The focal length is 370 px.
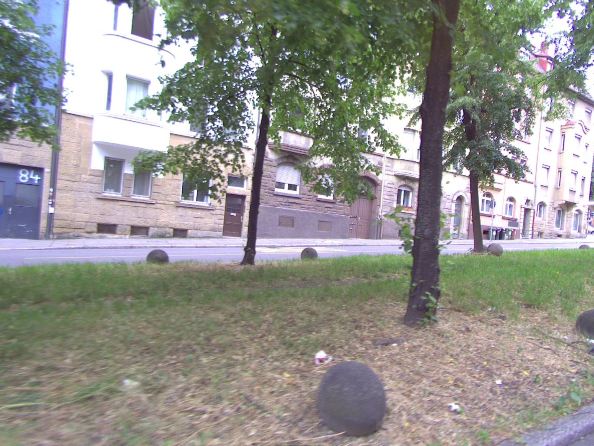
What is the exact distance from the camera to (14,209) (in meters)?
14.5

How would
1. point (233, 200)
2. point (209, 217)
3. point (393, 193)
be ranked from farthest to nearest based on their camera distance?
point (393, 193)
point (233, 200)
point (209, 217)

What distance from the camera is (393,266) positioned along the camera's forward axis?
8098 millimetres

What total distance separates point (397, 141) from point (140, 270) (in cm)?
605

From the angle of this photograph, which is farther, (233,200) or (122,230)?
(233,200)

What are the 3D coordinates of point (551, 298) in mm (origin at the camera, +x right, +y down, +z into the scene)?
(4099, 1167, 5817)

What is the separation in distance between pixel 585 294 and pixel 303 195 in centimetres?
1532

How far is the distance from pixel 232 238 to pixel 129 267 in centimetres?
1078

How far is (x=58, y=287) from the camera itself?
484 cm

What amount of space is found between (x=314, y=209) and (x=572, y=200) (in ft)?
95.1

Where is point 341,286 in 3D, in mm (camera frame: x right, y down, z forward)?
(718, 983, 5847)

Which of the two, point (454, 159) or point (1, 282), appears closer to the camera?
point (1, 282)

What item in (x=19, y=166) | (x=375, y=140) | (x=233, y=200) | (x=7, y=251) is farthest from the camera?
(x=233, y=200)

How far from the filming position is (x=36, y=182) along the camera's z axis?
582 inches

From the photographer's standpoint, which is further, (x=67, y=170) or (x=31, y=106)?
(x=67, y=170)

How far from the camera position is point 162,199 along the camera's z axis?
16988 millimetres

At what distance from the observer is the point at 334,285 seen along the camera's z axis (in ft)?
18.7

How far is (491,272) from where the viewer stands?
7.51 metres

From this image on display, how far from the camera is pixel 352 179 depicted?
8432mm

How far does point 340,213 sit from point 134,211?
37.2 ft

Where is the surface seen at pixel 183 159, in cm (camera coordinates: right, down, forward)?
(-223, -120, 727)

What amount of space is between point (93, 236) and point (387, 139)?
501 inches

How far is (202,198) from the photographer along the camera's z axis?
59.9ft
